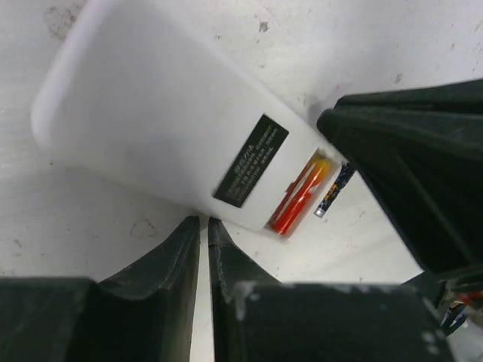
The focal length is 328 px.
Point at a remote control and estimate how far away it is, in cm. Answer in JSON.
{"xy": [144, 112], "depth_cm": 10.0}
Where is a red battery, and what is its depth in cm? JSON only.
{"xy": [299, 194], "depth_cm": 15.5}
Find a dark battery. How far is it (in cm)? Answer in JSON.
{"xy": [332, 190], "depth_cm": 17.7}
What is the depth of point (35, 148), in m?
0.107
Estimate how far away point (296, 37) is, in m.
0.135
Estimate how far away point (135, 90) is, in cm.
9.6
